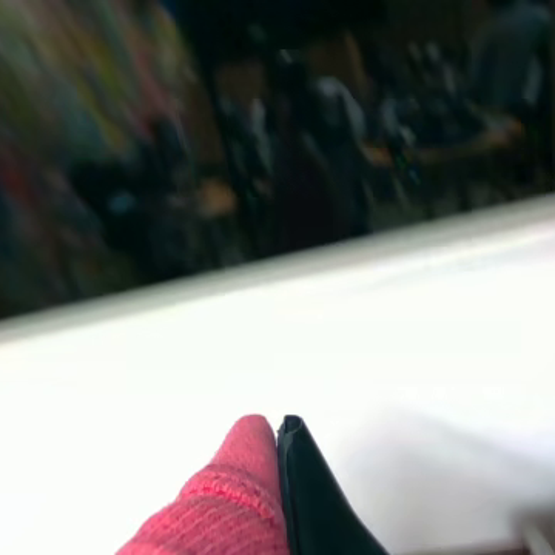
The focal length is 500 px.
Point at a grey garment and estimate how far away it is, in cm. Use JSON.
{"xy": [512, 37], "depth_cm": 44.4}
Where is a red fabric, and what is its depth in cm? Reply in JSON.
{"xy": [224, 517], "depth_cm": 6.0}
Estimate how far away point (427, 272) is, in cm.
45.5
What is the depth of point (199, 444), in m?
0.54
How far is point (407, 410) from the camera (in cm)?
50.9
